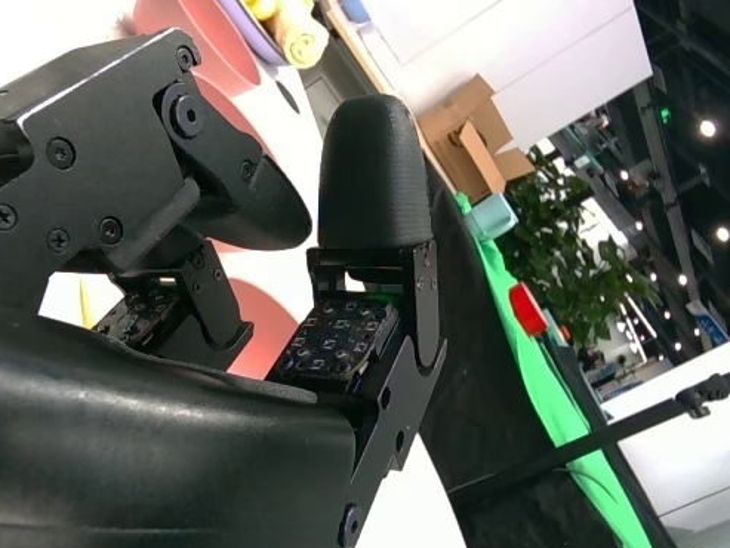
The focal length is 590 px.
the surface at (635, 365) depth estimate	4636 millimetres
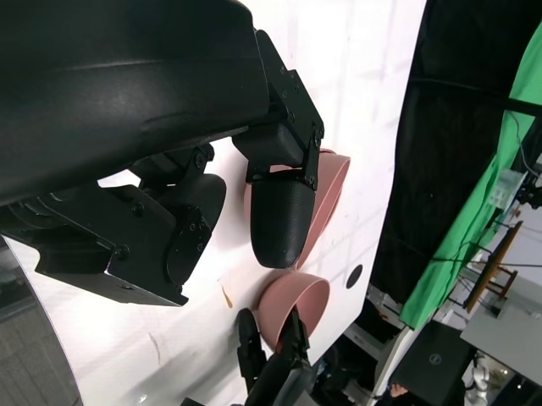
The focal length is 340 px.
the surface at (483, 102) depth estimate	752 millimetres
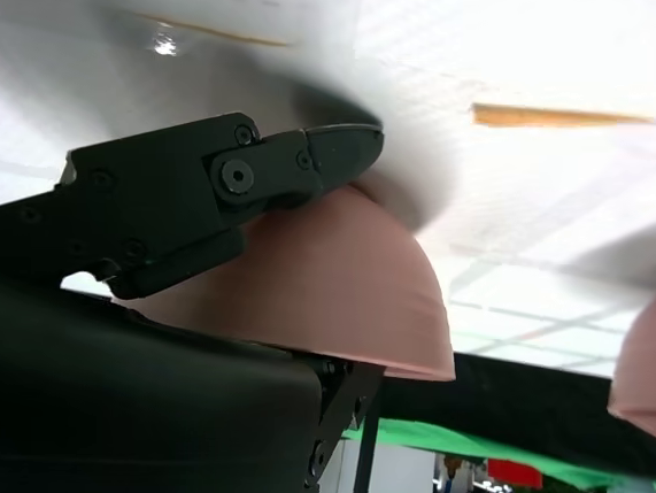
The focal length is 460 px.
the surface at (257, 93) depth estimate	130 millimetres
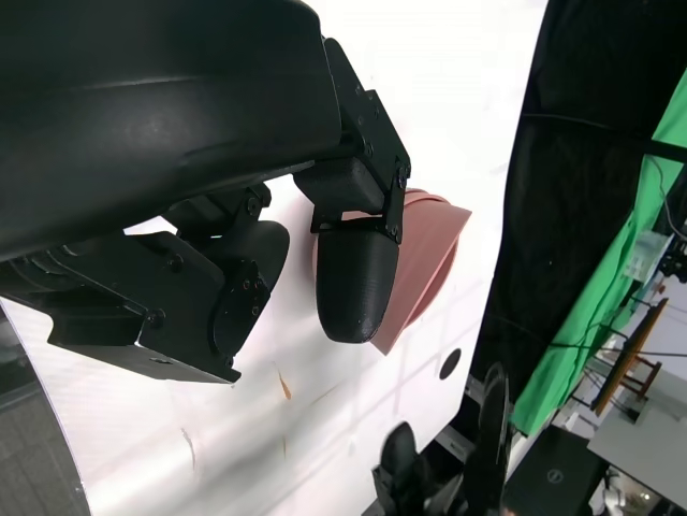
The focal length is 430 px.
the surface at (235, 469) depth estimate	388 millimetres
